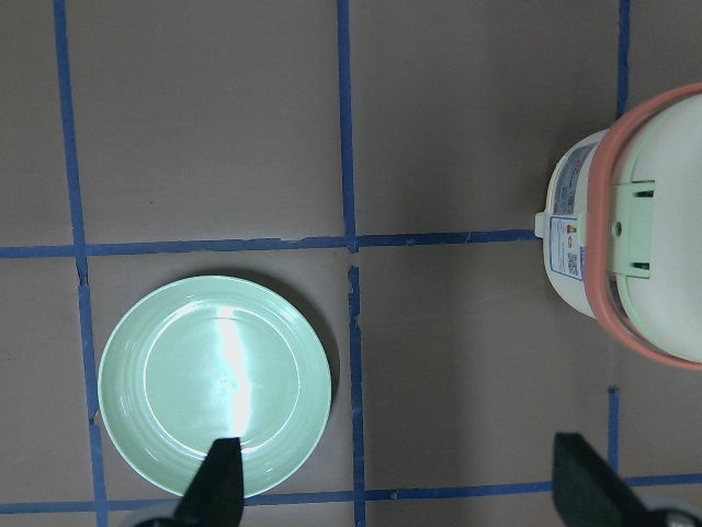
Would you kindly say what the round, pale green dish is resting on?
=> The grey, taped surface
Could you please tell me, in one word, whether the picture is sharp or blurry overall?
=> Sharp
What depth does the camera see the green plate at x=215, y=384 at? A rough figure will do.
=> approx. 47 cm
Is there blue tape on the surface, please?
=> Yes, there is.
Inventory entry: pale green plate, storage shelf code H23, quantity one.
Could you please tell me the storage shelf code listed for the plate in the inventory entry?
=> Shelf code H23
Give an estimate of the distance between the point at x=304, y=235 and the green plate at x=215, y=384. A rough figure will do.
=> approx. 16 cm
